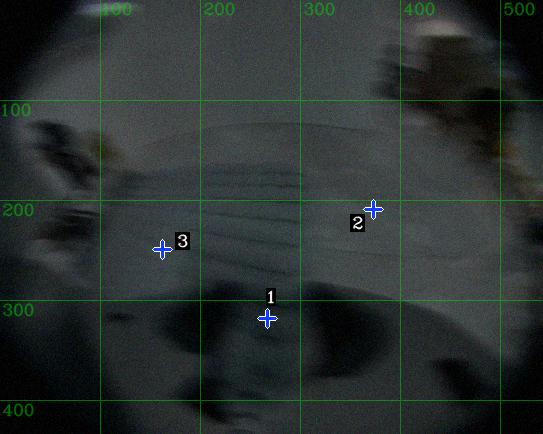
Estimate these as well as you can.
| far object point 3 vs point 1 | point 3 |
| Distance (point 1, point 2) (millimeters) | 164 |
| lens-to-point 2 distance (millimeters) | 135 |
